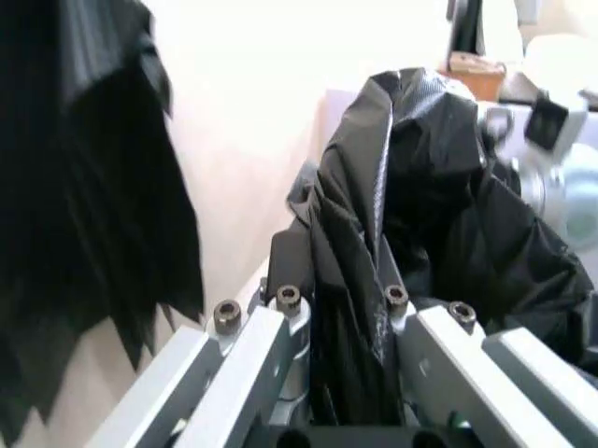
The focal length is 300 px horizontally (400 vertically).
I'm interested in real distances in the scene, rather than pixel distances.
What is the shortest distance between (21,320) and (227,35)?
391mm

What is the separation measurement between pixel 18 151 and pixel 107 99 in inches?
2.90

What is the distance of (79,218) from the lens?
10.72 inches

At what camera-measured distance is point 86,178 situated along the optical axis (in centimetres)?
27.0

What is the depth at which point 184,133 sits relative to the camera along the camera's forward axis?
0.45 metres

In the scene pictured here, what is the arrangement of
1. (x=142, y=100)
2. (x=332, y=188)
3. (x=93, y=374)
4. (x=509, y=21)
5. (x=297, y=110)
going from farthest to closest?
1. (x=509, y=21)
2. (x=297, y=110)
3. (x=93, y=374)
4. (x=142, y=100)
5. (x=332, y=188)

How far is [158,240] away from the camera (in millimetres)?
342

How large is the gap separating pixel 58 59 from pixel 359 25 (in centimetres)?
77.8

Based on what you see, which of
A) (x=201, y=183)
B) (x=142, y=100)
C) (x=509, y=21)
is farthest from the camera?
(x=509, y=21)

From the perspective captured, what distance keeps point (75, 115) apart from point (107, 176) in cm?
4.8

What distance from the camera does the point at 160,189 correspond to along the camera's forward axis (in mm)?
331

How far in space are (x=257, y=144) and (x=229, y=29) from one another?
160 mm

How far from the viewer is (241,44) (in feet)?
1.69

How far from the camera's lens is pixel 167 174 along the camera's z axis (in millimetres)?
334

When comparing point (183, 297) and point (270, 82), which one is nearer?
point (183, 297)

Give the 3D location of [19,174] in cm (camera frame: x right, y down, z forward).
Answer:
(-21.8, -3.0, 23.3)

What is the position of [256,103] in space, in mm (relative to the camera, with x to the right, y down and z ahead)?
(-79, -173, 568)

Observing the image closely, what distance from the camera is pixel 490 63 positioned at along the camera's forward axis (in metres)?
1.18

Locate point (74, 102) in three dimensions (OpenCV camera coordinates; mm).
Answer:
(-188, -77, 250)

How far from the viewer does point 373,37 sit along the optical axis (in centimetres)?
94.1

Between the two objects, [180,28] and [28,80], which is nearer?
[28,80]

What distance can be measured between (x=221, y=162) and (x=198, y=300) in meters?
0.19

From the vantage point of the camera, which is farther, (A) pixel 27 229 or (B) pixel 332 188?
(A) pixel 27 229
